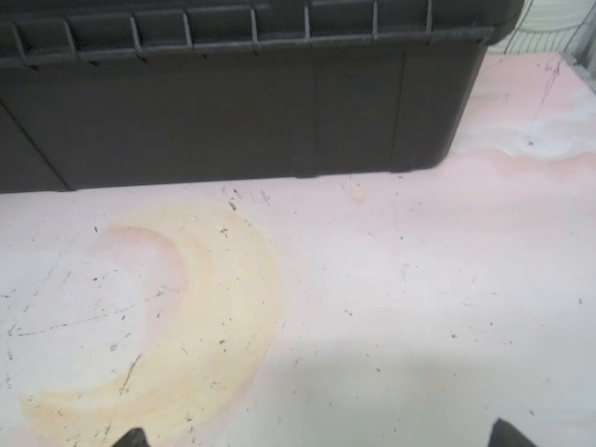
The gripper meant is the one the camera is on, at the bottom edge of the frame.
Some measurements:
[INFO] Tool tip up/down in camera frame to the black toolbox at x=44, y=66: up
[INFO] fingertip advance needed to reach the black toolbox at x=44, y=66: 13.8 centimetres
[INFO] the black toolbox at x=44, y=66 lateral position vs fingertips: left 14.3 centimetres
